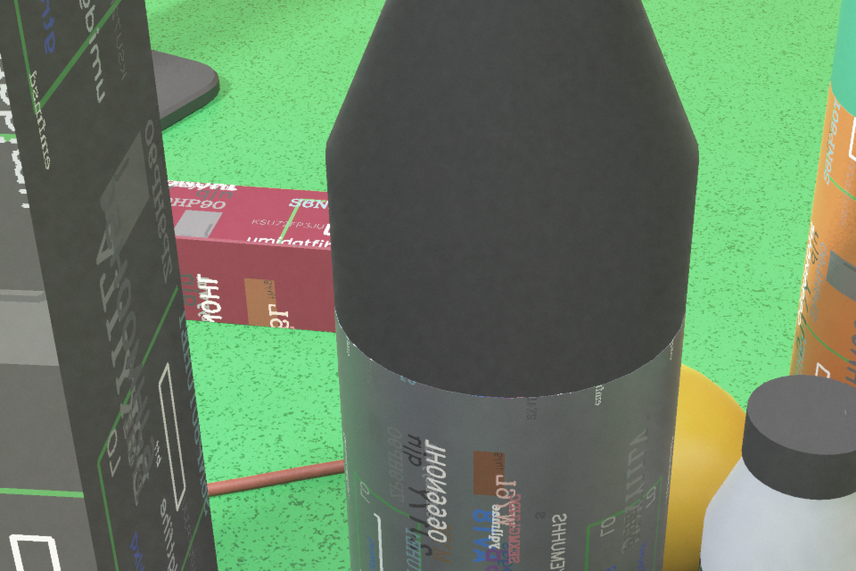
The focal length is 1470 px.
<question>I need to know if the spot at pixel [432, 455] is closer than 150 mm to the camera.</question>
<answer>No.</answer>
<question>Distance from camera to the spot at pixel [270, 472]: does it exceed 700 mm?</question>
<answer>No.</answer>
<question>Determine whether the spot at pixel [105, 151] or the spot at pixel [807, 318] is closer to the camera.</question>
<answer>The spot at pixel [105, 151].</answer>
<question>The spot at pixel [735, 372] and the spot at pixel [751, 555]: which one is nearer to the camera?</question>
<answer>The spot at pixel [751, 555].</answer>
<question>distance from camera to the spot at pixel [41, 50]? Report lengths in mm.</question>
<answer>Approx. 185 mm.</answer>
